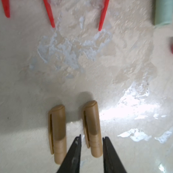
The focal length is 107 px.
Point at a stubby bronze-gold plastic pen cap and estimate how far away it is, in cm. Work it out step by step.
Position in the image: (92, 127)
Edges: (88, 101), (95, 157)
Size in the image = √((95 − 88)² + (157 − 101)²) = 56 px
True size ≈ 5.8 cm
Depth = focal length × true size / size in the image = 107 × 5.8 / 56 = 11.1 cm
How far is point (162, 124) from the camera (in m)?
0.131
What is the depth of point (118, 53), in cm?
10.4
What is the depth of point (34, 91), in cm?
10.1
